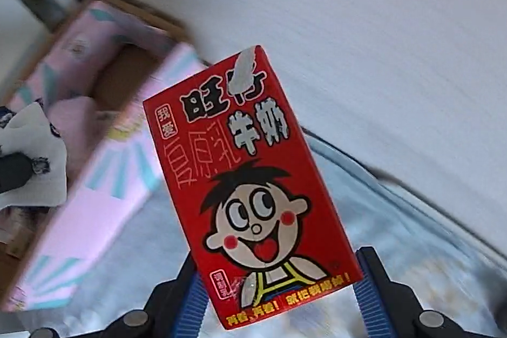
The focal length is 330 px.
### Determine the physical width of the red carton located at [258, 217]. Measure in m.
roughly 0.043 meters

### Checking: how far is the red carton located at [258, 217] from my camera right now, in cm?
Depth: 9.3 centimeters.

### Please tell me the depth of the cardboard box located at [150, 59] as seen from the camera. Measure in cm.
The camera is 33.5 centimeters from the cardboard box located at [150, 59].

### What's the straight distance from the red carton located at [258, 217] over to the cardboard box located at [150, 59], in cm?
Estimated: 30.7 centimeters.

